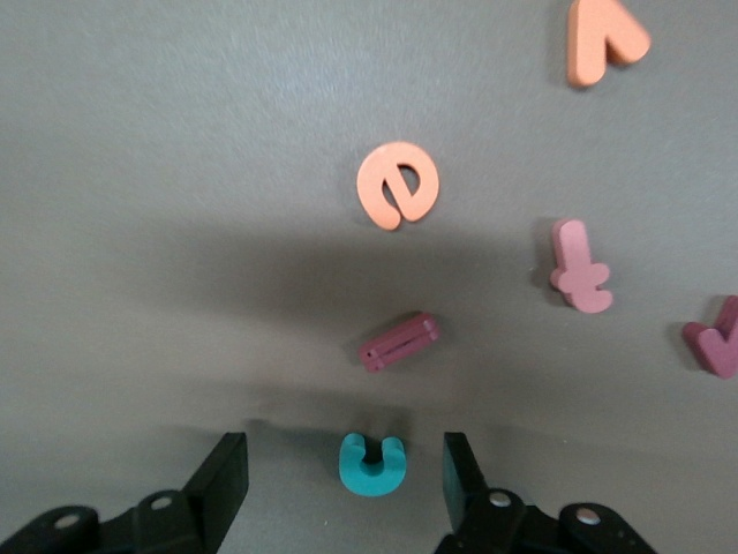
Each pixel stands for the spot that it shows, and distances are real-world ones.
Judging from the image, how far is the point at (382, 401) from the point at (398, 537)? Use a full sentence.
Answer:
Measured in 3D, the distance from the point at (382, 401) to the point at (398, 537) is 6.1 cm.
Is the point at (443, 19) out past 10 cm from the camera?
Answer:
Yep.
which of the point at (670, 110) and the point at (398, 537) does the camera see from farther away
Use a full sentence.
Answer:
Between the point at (670, 110) and the point at (398, 537), the one lying at greater depth is the point at (398, 537).
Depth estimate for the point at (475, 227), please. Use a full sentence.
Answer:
The photo places the point at (475, 227) at a depth of 15.1 cm.
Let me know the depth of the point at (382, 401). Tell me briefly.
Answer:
The depth at the point at (382, 401) is 16.5 cm.
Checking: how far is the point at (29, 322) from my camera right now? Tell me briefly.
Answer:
The point at (29, 322) is at a depth of 15.3 cm.
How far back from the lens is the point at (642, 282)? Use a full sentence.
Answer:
The point at (642, 282) appears at a camera distance of 15.8 cm.
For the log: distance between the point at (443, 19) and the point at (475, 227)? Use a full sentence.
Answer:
Taking depth into account, the point at (443, 19) and the point at (475, 227) are 6.6 cm apart.
